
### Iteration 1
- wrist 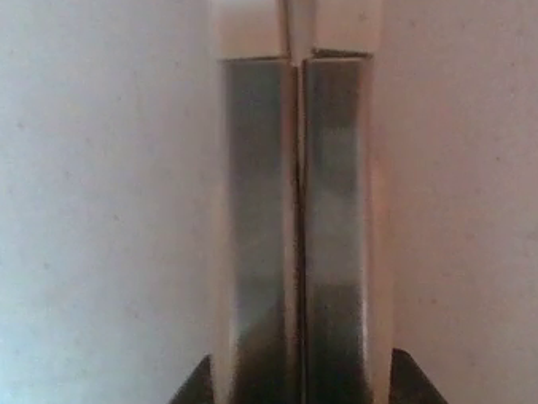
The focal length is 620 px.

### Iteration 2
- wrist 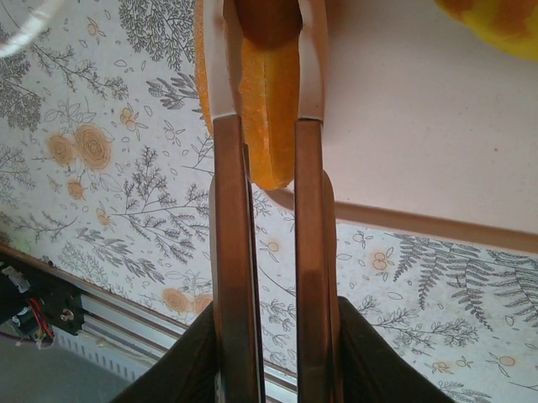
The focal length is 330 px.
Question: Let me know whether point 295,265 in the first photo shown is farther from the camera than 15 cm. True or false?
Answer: False.

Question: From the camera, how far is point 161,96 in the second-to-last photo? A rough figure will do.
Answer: ~9 cm.

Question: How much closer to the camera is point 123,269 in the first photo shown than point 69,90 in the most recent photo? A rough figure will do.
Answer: 17 cm.

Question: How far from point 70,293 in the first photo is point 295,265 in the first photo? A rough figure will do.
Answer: ~4 cm.

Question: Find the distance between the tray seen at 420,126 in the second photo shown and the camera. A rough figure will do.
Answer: ~18 cm.

